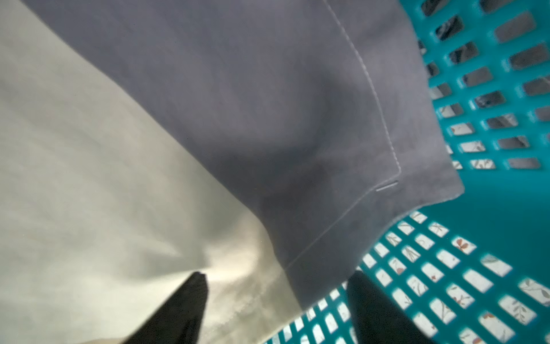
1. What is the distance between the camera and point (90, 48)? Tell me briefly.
The picture puts point (90, 48) at a depth of 6.6 centimetres.
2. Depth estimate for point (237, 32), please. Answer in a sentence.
Relative to the camera, point (237, 32) sits at a depth of 7.3 centimetres.
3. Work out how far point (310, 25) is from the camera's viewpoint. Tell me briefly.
The camera sees point (310, 25) at a depth of 7.4 centimetres.
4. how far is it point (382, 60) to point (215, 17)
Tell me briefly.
Between point (382, 60) and point (215, 17), the distance is 6.6 centimetres.
